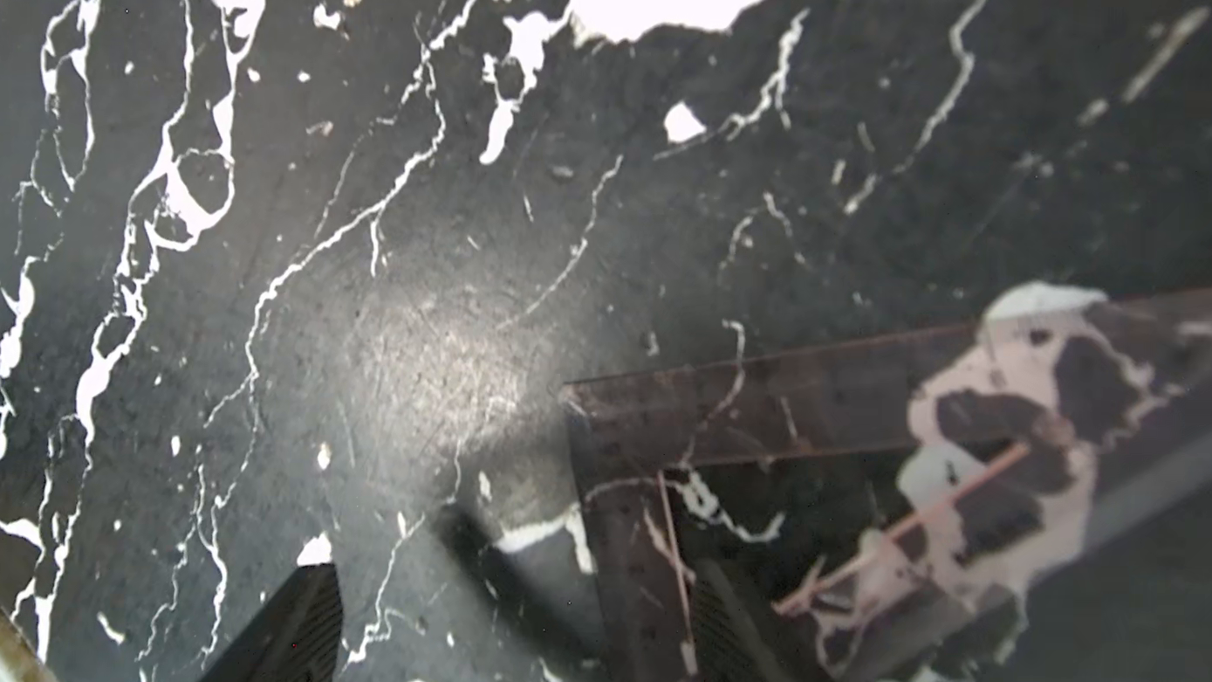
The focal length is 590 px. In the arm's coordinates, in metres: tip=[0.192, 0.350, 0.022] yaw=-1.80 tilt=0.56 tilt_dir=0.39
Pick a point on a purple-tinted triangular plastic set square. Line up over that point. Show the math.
Purple-tinted triangular plastic set square: at (792, 404)
Going straight down, the gripper lands at: (547, 553)
Offset right in the picture ≈ 0.040 m
Offset up in the picture ≈ 0.030 m
Picture right, in the arm's axes = (cos(yaw), sin(yaw)) = (cos(-1.80), sin(-1.80)) = (-0.227, -0.974)
Picture up, in the arm's axes = (-sin(yaw), cos(yaw)) = (0.974, -0.227)
Move = offset right × picture right + offset up × picture up = 0.040 × (-0.227, -0.974) + 0.030 × (0.974, -0.227) = (0.020, -0.046) m
Goal = tip + move = (0.192, 0.350) + (0.020, -0.046) = (0.212, 0.304) m
Distance to move = √(0.020² + (-0.046)²) = 0.050 m
Already lined up (within 0.02 m)? 0.050 ≥ 0.02, so no
